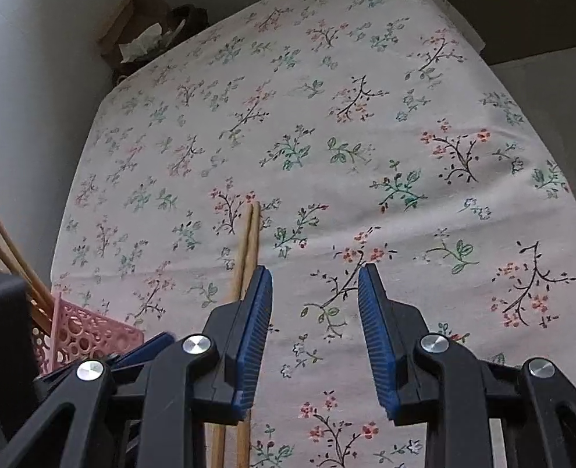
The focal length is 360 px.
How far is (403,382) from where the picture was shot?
0.074 metres

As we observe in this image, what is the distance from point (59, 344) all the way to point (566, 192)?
0.384 metres

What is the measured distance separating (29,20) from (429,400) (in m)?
0.883

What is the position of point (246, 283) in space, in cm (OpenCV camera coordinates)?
(-3.3, 4.0, 28.5)

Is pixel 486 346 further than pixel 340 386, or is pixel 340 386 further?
pixel 340 386

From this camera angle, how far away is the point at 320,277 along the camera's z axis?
25.6 centimetres

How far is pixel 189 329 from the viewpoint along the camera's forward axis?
29.5 cm

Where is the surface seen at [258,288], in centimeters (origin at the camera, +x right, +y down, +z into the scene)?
(-0.9, 1.6, 10.8)

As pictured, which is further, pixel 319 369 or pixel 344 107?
pixel 344 107

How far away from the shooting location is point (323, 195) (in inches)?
11.08

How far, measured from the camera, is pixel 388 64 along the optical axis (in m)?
0.298

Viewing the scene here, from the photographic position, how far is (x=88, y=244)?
1.399 ft

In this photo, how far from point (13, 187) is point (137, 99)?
29.4 cm

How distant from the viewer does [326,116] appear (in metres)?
0.311

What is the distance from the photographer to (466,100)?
243mm

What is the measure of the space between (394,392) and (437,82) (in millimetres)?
270

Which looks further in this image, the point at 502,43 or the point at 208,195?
the point at 502,43

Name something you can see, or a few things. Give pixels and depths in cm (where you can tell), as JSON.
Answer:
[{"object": "pink basket", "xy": [82, 331], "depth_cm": 25.7}, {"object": "brown paper bag", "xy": [140, 26]}]
